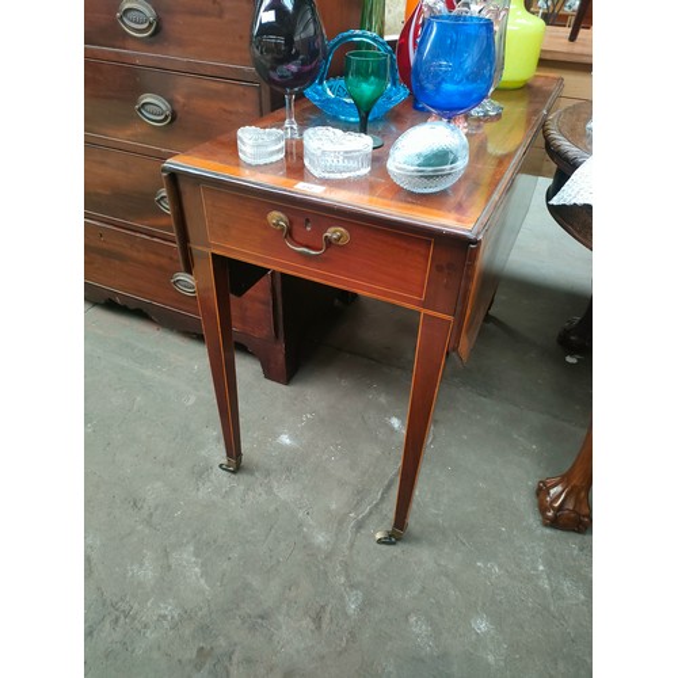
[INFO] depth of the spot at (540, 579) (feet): 5
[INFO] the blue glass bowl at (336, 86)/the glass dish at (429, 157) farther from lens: blue glass bowl
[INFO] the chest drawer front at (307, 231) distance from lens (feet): 4
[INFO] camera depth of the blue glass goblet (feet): 4
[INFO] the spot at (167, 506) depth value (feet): 5
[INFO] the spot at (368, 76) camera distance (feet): 4
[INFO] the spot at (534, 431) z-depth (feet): 6
